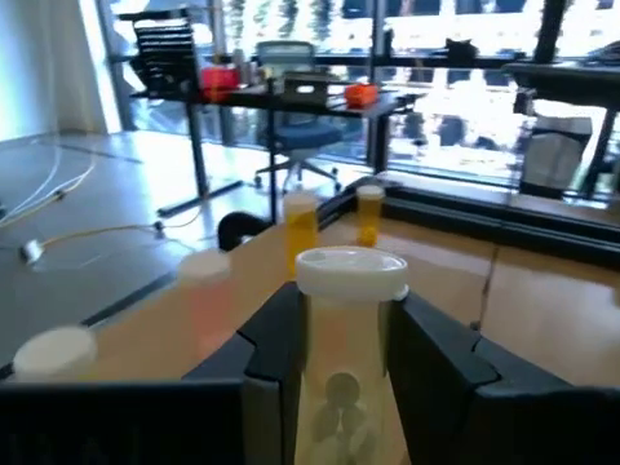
[request] What distance is point <118, 247> from the camera at, in metres? No need to be exact.
[reply] Roughly 1.5 m from the viewpoint.
[request] Please give distance of point <118, 247> from point <114, 103>. (in metres) No need to be exact.
[reply] The distance is about 1.3 m.
[request] Is point <260, 30> at less than 6 m from the camera?
[reply] yes
[request] Find the depth of point <43, 261>. (in metres) No need to be exact.
[reply] Close to 1.4 m.
[request] i need the depth for point <48, 32>
(in metres) No need to be exact.
[reply] Approximately 2.3 m.
[request] Work out how far point <43, 261> is from point <260, 30>. (in metres) No need to be exact.
[reply] They're about 1.8 m apart.
[request] Need depth of point <83, 127> from the camera. (in metres) No need to be exact.
[reply] Roughly 2.4 m from the viewpoint.
[request] quick q: point <114, 103> under 5 m from the cam?
[reply] yes
